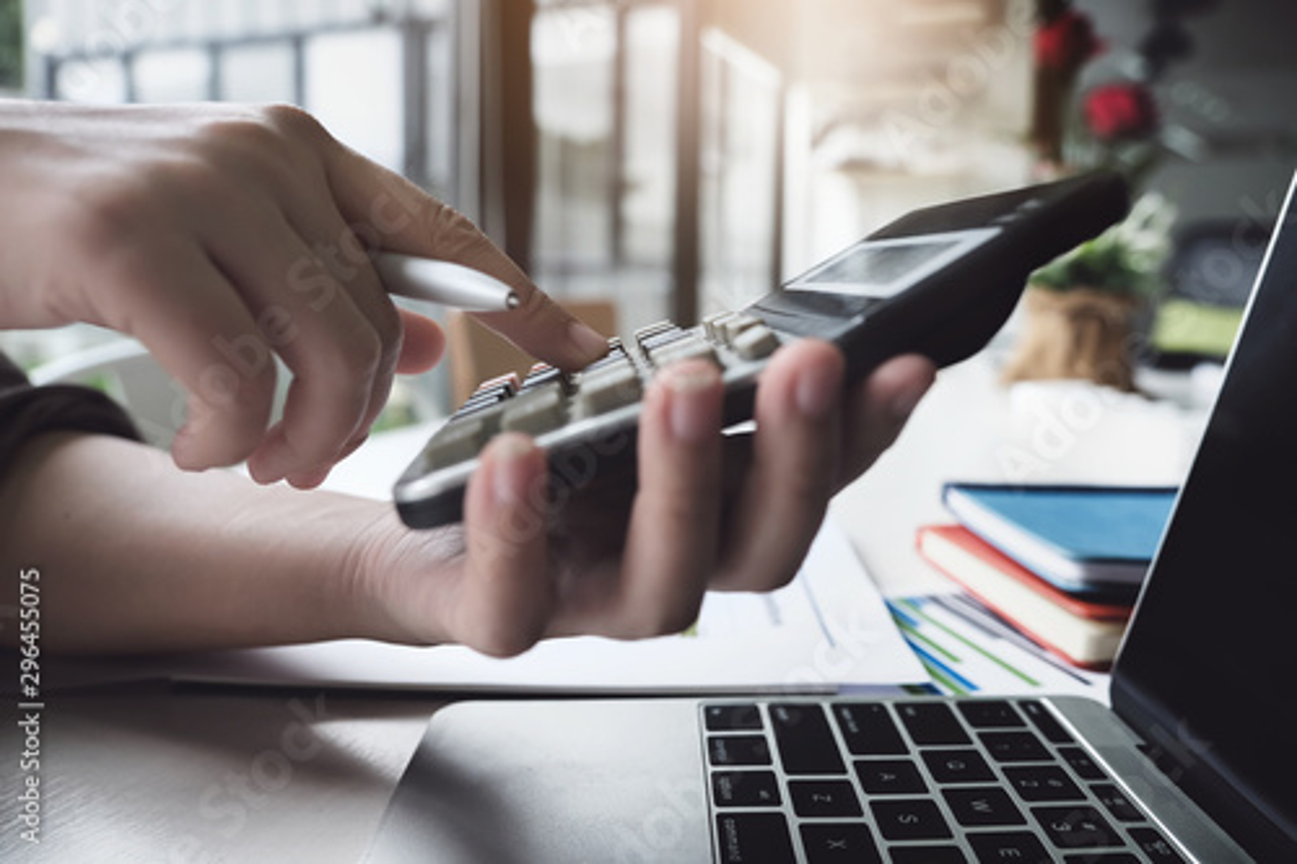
Please tell me how long the paper document at (686,662) is.
=> 269 millimeters
Give your best guess for how wide the white pen is.
=> 11 millimeters
Seen from the camera, which is farther off, the calculator or the blue book at (1070,530)?
=> the blue book
Roughly how long would you say the calculator is?
=> 187 millimeters
the depth at the laptop keyboard?
=> 346 millimeters
